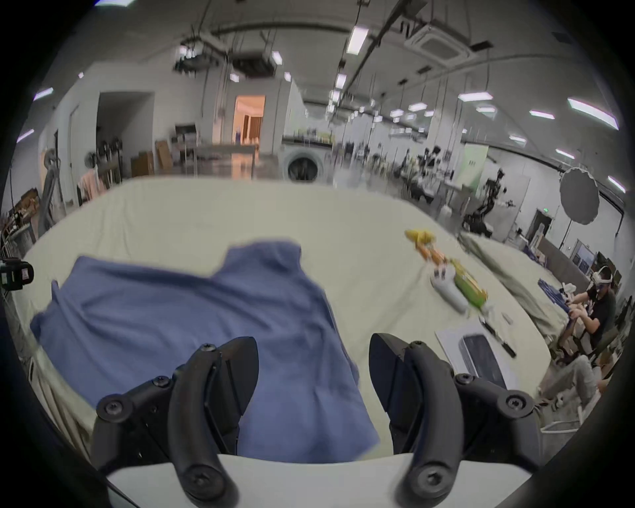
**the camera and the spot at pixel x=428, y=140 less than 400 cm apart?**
No

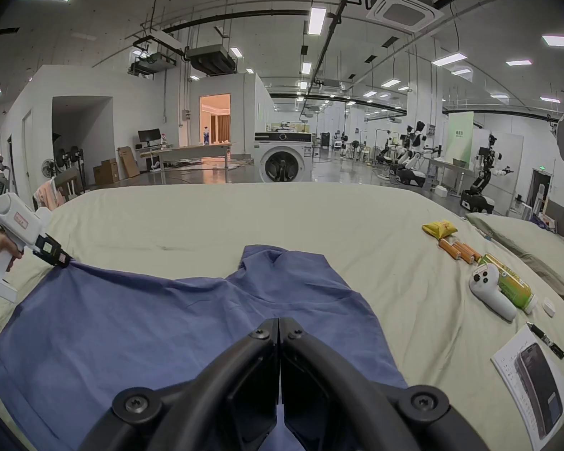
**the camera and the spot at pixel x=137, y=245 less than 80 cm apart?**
Yes

